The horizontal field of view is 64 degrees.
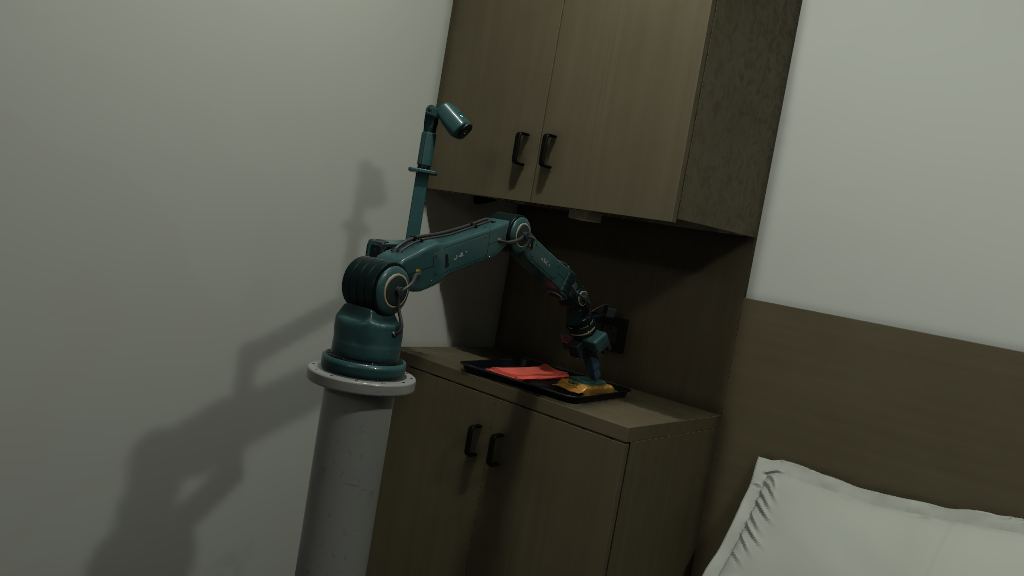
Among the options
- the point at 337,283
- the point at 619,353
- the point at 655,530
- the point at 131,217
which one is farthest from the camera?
the point at 619,353

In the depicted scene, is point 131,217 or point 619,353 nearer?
point 131,217

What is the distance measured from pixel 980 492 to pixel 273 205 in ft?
5.262

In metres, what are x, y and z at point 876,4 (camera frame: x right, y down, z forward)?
(0.815, -0.634, 1.835)

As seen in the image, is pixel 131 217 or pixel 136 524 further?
pixel 136 524

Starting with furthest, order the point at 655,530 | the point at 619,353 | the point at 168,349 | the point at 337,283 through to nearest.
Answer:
the point at 619,353 → the point at 337,283 → the point at 655,530 → the point at 168,349

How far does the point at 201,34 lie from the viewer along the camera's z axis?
1.663 meters

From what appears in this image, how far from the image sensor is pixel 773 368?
6.325ft

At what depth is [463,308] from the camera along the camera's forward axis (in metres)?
2.375

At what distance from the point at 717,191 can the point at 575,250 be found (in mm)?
599

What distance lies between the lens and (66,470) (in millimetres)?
1613

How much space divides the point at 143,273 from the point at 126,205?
5.58 inches

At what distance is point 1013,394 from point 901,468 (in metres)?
0.267

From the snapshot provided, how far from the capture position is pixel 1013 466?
5.258 feet

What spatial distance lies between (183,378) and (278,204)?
434 millimetres

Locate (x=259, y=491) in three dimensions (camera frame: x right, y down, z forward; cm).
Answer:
(-60.3, 48.6, 195.9)

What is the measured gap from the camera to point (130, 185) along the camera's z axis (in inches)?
63.39

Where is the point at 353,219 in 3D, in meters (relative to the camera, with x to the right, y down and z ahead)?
(-0.392, -0.169, 2.027)

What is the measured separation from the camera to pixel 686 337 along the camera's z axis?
2080 mm

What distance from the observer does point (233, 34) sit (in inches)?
67.47

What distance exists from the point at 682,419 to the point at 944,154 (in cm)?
79.4

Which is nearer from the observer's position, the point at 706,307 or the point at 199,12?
the point at 199,12

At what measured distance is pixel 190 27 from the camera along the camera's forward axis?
5.394ft
